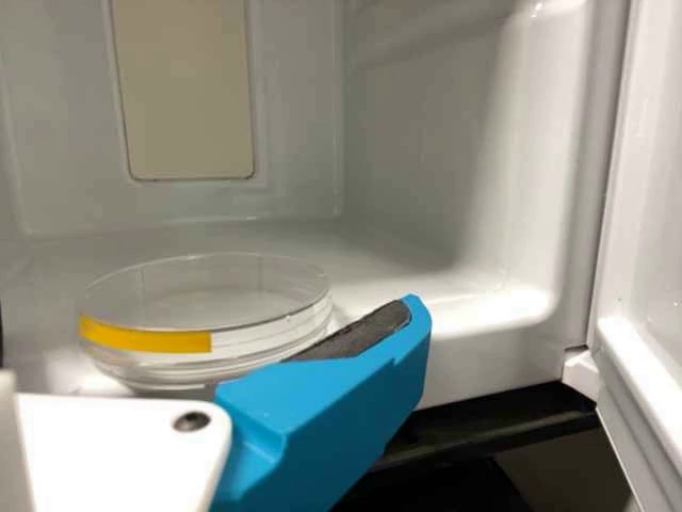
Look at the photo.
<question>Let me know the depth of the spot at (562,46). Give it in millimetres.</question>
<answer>Close to 164 millimetres.</answer>
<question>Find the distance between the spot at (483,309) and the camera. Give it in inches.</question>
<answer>Looks like 7.2 inches.</answer>
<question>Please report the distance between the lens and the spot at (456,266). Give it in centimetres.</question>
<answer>It's 23.3 centimetres away.</answer>
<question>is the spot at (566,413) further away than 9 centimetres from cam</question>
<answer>yes</answer>
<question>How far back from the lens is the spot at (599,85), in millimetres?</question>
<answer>Approximately 159 millimetres.</answer>
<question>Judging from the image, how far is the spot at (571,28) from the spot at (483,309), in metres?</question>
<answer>It's about 0.101 metres.</answer>
